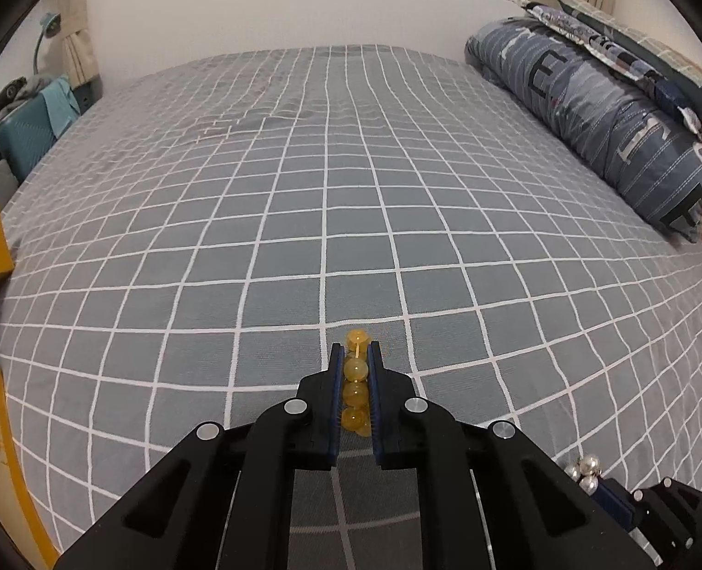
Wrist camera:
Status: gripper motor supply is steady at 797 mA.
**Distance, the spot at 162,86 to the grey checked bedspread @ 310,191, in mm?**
786 mm.

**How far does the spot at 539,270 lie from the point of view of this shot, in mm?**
200 mm.

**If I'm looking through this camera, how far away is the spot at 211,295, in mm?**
170 mm.

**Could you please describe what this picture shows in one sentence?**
A black gripper holds some yellowish beads over a grey cloth with a white grid pattern, with folded bedding at the upper right and a few silvery beads at the lower right.

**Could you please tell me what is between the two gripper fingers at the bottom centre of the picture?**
It is a short row of shiny, yellowish, round beads.

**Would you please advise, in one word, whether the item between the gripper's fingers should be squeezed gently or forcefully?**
Gently

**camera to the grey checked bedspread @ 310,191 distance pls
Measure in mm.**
252 mm.

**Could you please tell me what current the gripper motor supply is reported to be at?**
The gripper motor supply is reported to be at 797 mA.

